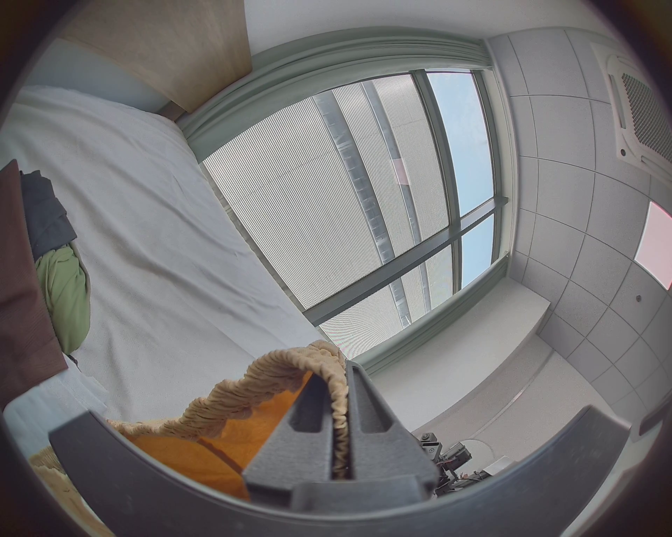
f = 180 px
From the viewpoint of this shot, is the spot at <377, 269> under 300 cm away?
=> yep
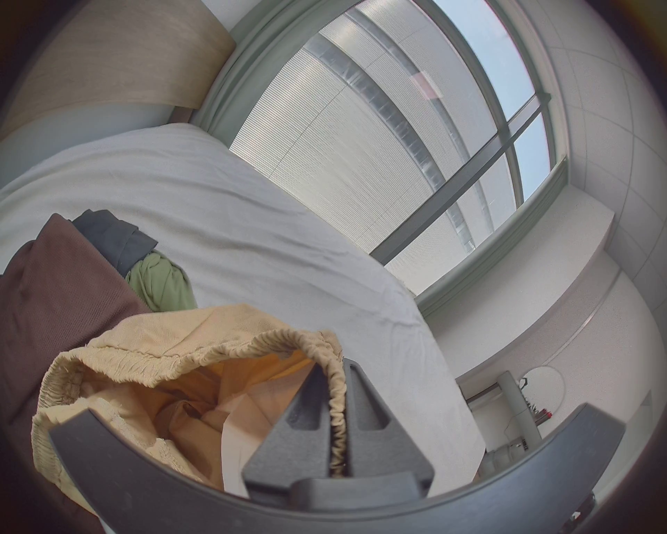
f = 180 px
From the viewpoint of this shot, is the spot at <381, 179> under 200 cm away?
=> yep
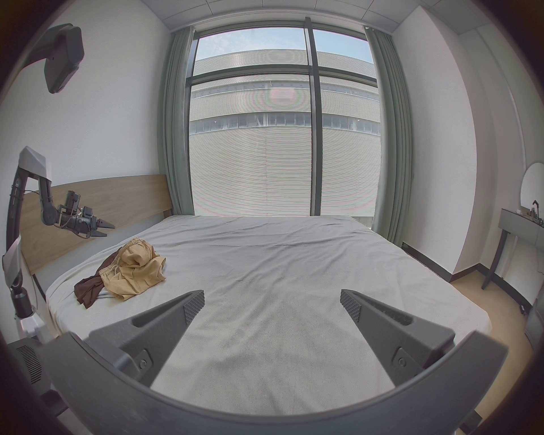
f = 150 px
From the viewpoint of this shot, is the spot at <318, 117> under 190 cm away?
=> yep
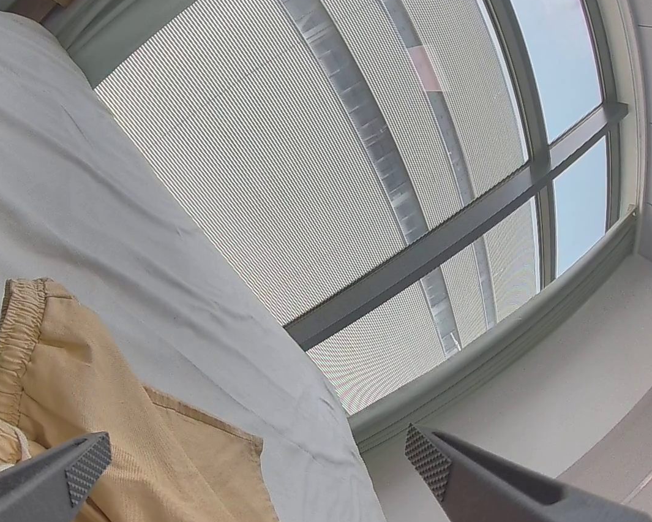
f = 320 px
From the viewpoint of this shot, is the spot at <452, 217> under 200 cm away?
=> yep
